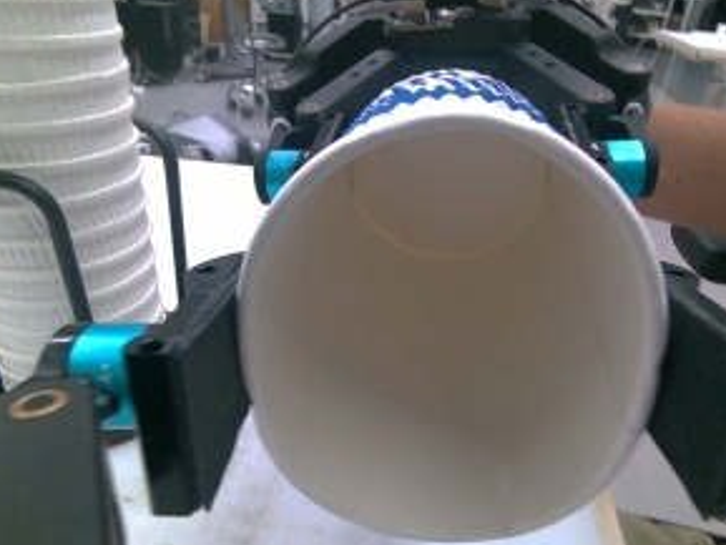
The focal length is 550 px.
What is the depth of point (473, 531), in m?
0.095
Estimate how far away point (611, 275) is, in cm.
9.2
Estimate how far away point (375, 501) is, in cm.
9.8
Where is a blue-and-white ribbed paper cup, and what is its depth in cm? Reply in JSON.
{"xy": [453, 295], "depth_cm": 14.2}
